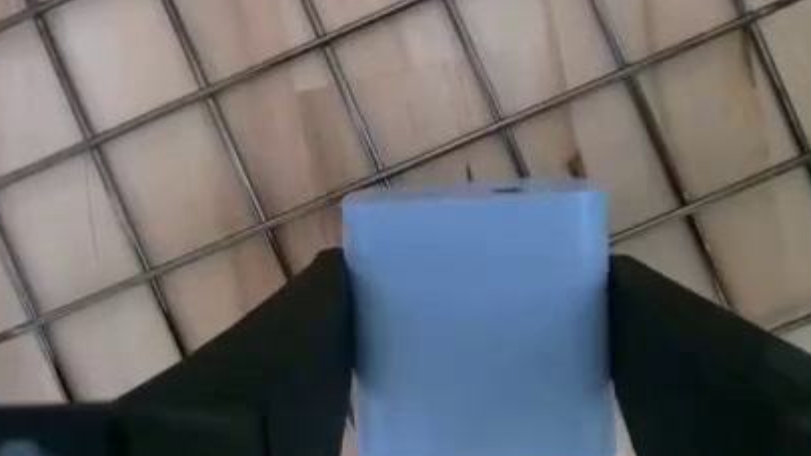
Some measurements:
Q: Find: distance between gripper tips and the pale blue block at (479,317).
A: about 1.5 cm
